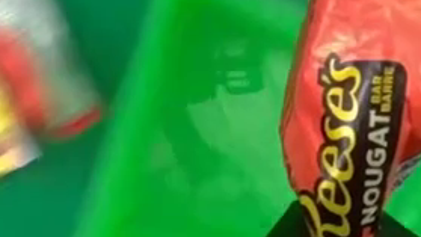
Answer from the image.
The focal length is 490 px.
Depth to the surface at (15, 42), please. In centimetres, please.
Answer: Around 20.1 cm
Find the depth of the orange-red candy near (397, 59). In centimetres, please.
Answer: Around 7.0 cm
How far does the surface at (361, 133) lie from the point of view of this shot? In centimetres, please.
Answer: Around 7.0 cm
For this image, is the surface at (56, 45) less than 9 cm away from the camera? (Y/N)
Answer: N
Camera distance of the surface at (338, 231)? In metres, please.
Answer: Around 0.075 m
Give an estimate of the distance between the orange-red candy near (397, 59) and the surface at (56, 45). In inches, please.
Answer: Around 6.6 in
